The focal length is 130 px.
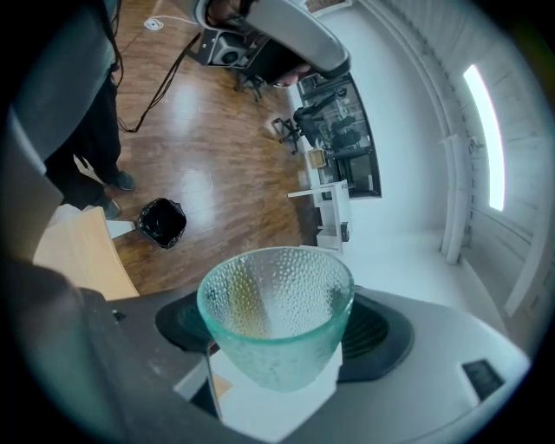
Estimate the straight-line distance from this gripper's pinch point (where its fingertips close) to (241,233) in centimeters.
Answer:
119.9

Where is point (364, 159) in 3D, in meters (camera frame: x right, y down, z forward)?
(1.594, -1.061, 2.011)

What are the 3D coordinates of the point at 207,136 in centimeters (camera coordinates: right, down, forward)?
(-61.7, -73.3, 100.3)

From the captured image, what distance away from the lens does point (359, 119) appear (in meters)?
1.78

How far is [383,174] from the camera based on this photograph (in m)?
1.72

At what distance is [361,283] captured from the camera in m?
1.31

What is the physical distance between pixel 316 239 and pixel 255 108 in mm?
2430

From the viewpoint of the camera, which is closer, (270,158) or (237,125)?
(237,125)

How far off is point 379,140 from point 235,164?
219.7 cm

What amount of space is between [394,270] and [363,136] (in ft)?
7.09

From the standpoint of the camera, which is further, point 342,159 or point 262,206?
point 342,159

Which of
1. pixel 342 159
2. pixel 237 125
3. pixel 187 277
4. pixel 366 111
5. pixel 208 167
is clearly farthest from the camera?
pixel 342 159

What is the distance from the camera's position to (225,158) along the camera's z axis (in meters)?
1.15

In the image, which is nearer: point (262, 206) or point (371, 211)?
point (262, 206)

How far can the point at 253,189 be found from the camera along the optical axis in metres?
1.41

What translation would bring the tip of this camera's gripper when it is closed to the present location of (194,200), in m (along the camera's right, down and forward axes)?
(-0.627, -0.186, 0.824)

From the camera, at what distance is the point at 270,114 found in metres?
1.70

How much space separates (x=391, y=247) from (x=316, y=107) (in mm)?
2221

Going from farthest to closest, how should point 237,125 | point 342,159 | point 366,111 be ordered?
point 342,159
point 366,111
point 237,125

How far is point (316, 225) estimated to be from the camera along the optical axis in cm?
259.4

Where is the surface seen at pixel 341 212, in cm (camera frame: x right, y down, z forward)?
(80.6, -6.2, 154.3)

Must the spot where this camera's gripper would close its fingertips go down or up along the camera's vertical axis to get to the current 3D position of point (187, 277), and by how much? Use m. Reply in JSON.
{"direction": "down", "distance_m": 0.403}

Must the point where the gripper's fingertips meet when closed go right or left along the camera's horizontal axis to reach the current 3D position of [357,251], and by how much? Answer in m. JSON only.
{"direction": "right", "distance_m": 1.305}

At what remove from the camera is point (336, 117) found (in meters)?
2.03

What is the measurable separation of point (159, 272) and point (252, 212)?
98.7cm

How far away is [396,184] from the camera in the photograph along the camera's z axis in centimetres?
161.3

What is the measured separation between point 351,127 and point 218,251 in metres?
2.82
